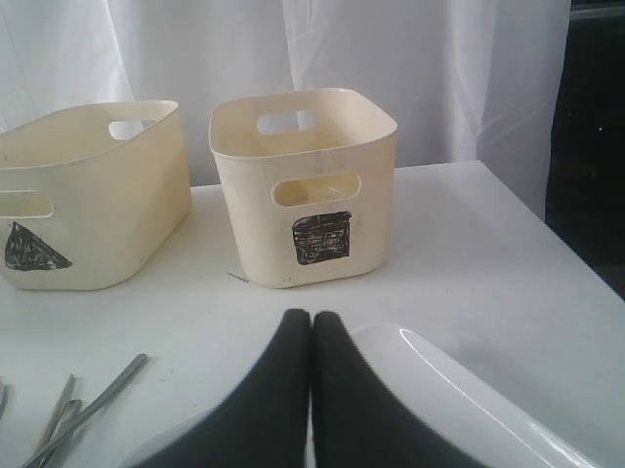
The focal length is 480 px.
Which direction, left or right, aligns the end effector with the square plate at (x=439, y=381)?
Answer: right
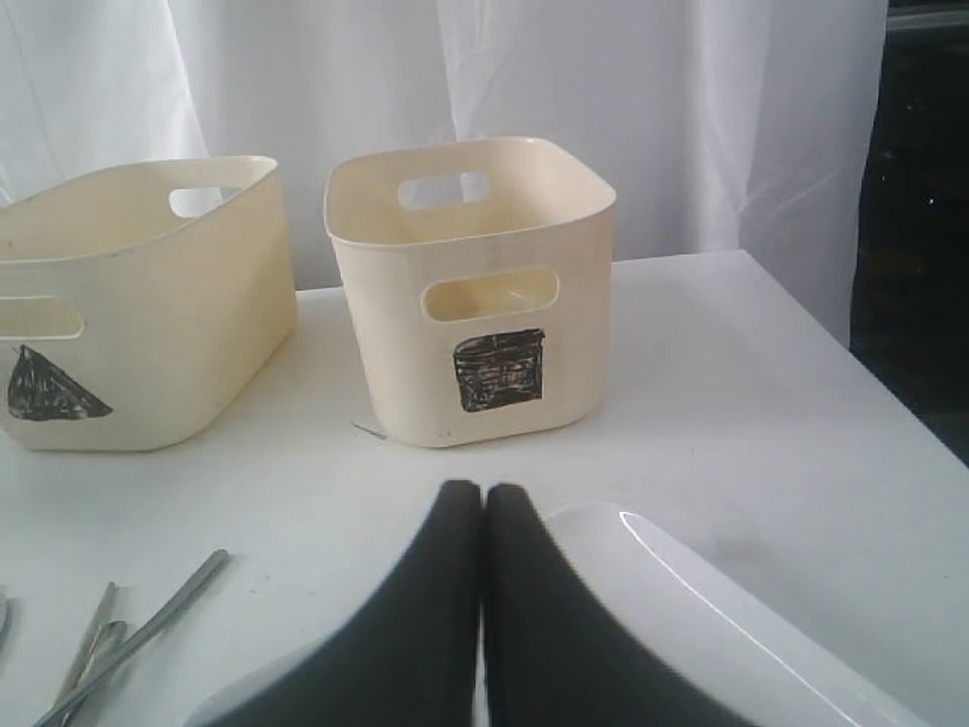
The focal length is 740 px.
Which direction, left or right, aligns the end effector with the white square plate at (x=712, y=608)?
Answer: right
